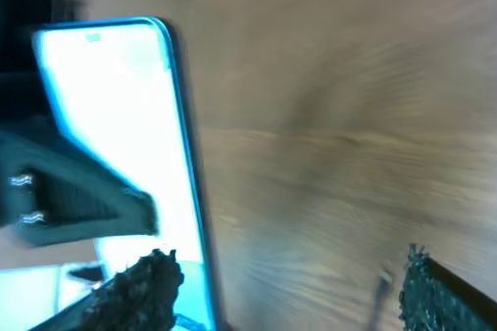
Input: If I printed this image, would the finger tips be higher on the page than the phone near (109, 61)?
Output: no
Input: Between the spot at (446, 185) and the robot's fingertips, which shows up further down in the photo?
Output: the robot's fingertips
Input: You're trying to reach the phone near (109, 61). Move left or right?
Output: left
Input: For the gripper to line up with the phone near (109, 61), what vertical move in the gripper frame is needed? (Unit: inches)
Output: 2.1 inches up
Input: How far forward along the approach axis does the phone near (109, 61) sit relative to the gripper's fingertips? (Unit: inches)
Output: approximately 2.3 inches
